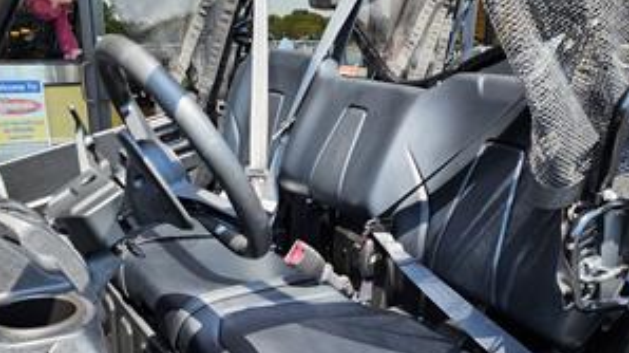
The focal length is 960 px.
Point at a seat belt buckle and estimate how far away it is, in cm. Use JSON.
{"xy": [317, 267], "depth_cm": 185.2}
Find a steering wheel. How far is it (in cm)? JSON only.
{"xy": [191, 125], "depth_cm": 124.7}
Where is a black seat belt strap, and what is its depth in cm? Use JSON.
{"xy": [469, 318], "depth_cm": 165.3}
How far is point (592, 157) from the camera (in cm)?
131.6
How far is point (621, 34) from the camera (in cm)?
127.4
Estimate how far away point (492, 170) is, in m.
1.785
